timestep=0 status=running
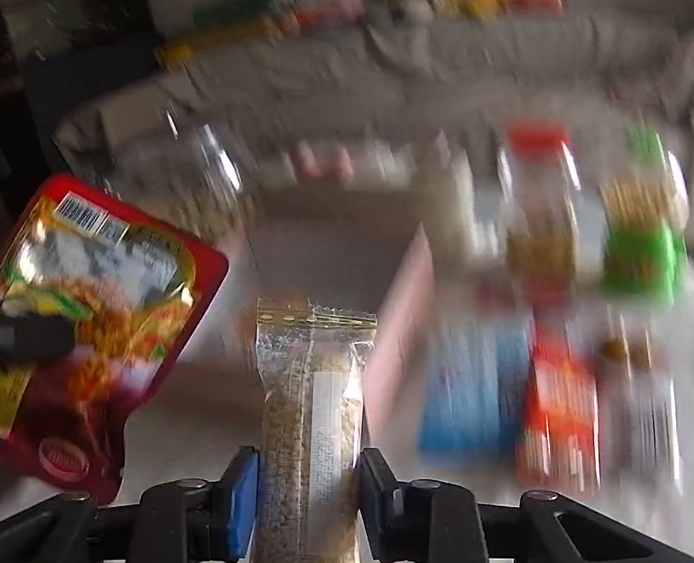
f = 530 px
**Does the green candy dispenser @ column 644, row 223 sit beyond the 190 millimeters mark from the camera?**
Yes

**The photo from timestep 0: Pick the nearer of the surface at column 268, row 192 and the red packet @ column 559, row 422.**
The red packet @ column 559, row 422

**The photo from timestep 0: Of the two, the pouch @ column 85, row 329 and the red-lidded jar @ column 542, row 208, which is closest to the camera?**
The pouch

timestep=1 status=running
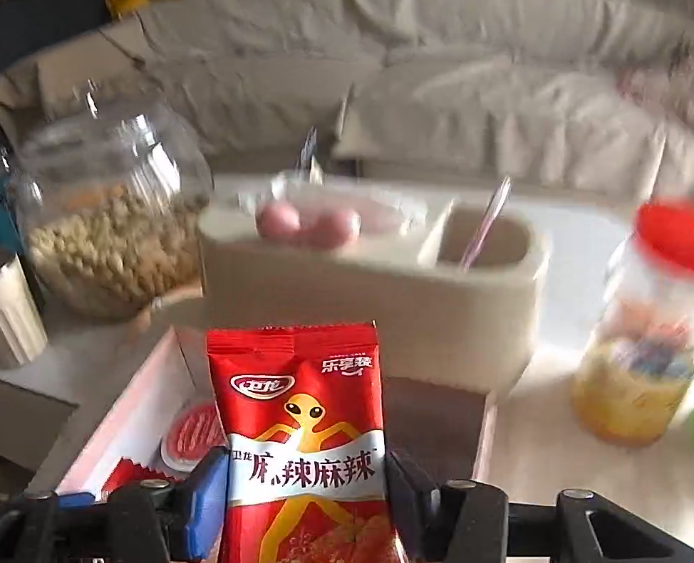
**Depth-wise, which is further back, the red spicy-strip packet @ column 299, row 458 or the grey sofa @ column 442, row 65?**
The grey sofa

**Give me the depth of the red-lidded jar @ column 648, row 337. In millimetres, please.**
286 millimeters

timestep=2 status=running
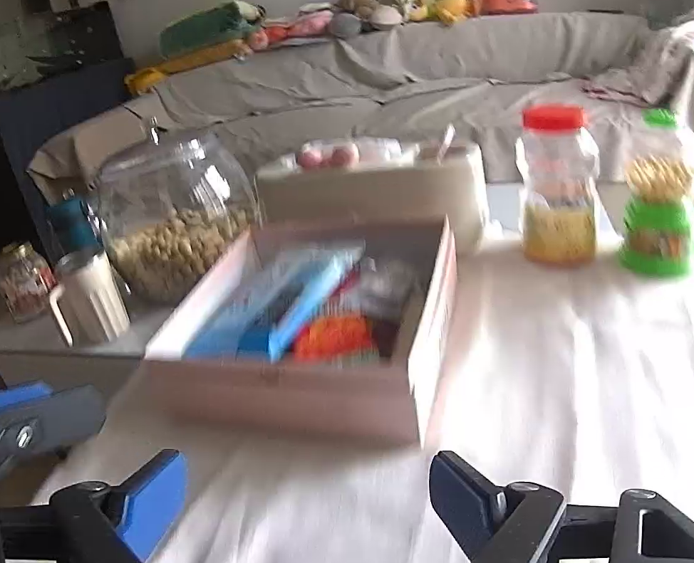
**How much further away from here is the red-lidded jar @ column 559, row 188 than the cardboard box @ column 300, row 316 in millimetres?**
70 millimeters

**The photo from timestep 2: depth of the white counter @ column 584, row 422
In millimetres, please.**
322 millimeters

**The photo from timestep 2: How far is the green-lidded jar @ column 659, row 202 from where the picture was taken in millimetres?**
432 millimeters

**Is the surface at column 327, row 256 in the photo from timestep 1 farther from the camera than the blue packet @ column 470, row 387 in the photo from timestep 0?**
No

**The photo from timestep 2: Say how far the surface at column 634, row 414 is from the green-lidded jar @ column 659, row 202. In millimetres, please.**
221 millimeters

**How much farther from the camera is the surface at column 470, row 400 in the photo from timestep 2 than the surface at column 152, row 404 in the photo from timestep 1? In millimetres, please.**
60 millimeters

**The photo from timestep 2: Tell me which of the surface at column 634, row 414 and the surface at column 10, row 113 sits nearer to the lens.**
The surface at column 634, row 414

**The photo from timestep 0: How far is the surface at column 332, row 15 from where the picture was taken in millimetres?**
2068 millimeters

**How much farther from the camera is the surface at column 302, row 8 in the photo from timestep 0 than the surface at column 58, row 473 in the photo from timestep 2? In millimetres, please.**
1800 millimeters

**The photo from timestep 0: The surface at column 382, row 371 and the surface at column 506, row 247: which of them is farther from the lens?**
The surface at column 506, row 247

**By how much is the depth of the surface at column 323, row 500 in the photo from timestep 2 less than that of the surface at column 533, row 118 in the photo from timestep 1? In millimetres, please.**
929 millimeters

